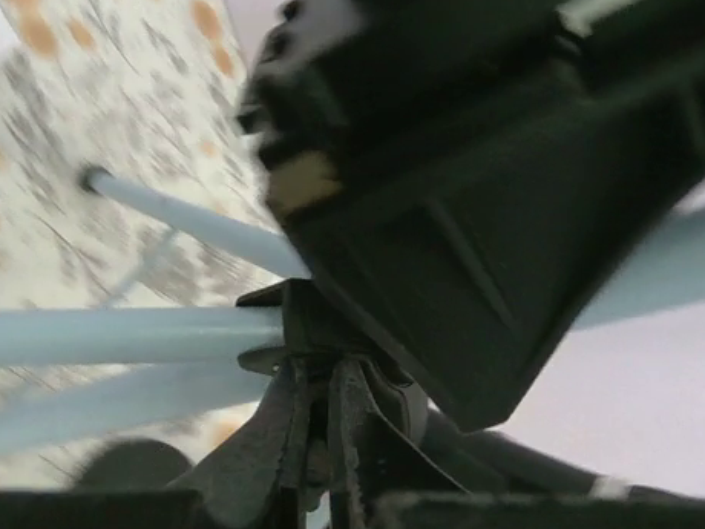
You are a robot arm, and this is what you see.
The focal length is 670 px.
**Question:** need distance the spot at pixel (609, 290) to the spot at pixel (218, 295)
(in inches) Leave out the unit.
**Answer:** 16.2

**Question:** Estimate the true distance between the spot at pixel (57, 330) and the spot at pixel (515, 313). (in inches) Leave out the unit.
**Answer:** 3.9

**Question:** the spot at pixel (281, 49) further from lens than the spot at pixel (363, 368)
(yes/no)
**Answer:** No

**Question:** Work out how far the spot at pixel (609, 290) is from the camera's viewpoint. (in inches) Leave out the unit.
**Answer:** 5.3

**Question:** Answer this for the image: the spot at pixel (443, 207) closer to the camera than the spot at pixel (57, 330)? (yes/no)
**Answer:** Yes

